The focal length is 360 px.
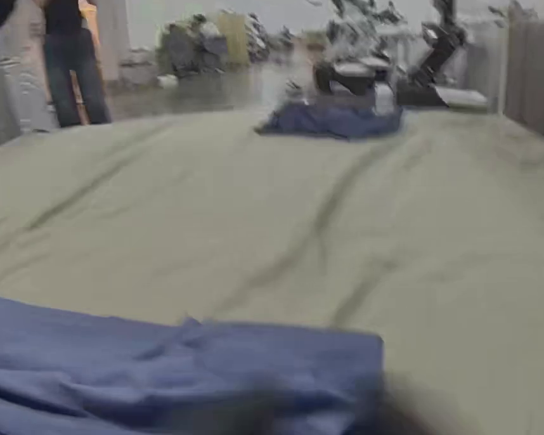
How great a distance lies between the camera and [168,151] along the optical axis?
87.5cm

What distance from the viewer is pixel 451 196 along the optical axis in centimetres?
52.9

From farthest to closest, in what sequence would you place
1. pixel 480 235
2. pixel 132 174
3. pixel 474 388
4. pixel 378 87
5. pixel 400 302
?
pixel 378 87 → pixel 132 174 → pixel 480 235 → pixel 400 302 → pixel 474 388

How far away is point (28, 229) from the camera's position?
1.810ft

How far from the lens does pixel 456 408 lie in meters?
0.221

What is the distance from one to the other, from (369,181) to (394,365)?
0.387 metres

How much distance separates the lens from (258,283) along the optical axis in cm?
38.2

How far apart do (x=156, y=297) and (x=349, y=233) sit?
249mm

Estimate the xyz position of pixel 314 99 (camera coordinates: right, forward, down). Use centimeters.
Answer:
(47.1, 403.9, -137.9)

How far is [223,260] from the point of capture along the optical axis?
1.396 feet

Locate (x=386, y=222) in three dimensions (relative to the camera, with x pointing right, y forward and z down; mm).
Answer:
(156, 475, 6)

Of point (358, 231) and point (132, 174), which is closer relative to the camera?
point (358, 231)

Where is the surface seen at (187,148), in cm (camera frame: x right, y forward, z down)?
(-21.2, 87.6, -17.0)

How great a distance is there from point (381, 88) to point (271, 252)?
358.6 centimetres

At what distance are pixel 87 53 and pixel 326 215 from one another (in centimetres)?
216.3

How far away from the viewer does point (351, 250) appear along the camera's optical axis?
16.68 inches

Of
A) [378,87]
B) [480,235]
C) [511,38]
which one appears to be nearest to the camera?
[480,235]

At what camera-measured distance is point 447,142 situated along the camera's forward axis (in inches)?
30.90

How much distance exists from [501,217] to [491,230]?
0.157ft

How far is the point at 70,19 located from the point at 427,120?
2.113m

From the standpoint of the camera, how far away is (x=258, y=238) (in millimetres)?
465

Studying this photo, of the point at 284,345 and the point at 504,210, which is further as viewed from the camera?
the point at 504,210

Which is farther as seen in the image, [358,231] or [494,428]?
[358,231]
